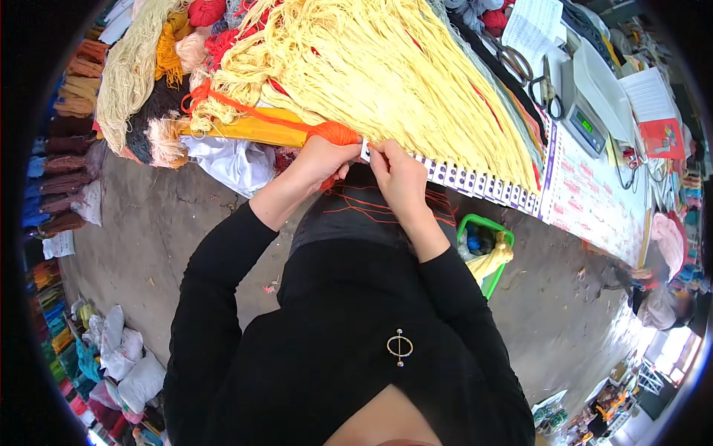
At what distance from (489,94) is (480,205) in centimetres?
83.9

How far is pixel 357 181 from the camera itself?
479mm

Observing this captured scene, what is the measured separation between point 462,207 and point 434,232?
0.800m

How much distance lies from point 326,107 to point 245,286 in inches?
42.47

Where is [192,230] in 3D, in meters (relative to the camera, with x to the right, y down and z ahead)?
(-0.999, -0.012, 0.977)

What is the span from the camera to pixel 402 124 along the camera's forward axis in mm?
320

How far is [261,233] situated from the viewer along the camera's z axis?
0.305 metres

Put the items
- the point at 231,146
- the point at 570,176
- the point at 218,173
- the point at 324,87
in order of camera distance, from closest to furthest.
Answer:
1. the point at 324,87
2. the point at 570,176
3. the point at 231,146
4. the point at 218,173

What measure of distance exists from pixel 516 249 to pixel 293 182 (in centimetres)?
128.5

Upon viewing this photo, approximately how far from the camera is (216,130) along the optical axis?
32.5 cm

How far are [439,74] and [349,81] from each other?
140 millimetres

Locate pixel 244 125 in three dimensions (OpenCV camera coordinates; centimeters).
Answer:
(-23.2, -19.4, 33.3)

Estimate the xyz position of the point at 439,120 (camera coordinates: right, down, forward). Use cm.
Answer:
(10.4, -17.5, 31.4)

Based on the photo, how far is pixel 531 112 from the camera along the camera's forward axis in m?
0.336

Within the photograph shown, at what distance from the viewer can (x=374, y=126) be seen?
0.321 m

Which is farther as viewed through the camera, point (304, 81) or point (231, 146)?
point (231, 146)

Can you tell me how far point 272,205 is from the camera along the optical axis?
0.260m

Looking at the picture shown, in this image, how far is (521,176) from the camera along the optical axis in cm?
35.3

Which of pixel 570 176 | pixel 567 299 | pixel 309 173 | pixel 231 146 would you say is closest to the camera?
pixel 309 173

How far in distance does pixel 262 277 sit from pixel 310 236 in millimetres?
790

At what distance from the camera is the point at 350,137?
1.011 feet

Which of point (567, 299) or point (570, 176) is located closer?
point (570, 176)

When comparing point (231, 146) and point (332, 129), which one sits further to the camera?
point (231, 146)
